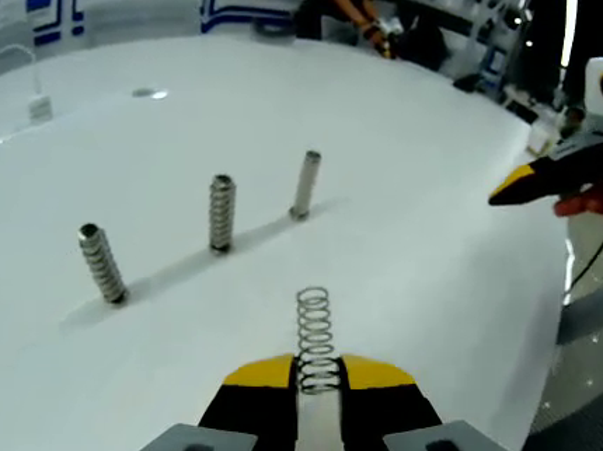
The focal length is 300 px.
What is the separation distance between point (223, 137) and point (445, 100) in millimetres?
780

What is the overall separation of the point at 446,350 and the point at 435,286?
0.187 feet

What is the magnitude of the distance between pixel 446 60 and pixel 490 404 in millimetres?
2401

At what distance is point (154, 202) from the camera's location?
221 mm

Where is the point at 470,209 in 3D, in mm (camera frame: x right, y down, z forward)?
(202, -18, 316)

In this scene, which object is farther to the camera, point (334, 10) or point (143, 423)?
point (334, 10)

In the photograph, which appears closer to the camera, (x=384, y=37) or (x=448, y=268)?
(x=448, y=268)

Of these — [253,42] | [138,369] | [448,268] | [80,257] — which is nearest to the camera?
[138,369]

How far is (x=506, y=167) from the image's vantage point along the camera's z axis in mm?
482

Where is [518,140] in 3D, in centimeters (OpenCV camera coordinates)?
(67.5, -26.1, 72.3)

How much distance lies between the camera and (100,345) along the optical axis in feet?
0.424

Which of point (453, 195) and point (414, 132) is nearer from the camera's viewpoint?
point (453, 195)

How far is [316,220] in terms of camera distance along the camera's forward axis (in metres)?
0.245

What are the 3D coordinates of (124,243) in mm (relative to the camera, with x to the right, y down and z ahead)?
(-126, 13, 185)

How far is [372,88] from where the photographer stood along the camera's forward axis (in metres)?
0.645

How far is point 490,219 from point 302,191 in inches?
9.68

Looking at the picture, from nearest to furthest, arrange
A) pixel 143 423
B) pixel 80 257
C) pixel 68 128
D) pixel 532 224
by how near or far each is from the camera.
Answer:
pixel 143 423 < pixel 80 257 < pixel 68 128 < pixel 532 224

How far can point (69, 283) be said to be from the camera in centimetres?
14.9

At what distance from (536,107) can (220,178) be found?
6.210 m

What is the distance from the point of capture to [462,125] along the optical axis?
61.1cm

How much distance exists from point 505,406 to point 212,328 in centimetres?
20.1

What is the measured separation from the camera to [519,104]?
390.4cm

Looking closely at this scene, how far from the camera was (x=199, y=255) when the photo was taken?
0.637ft
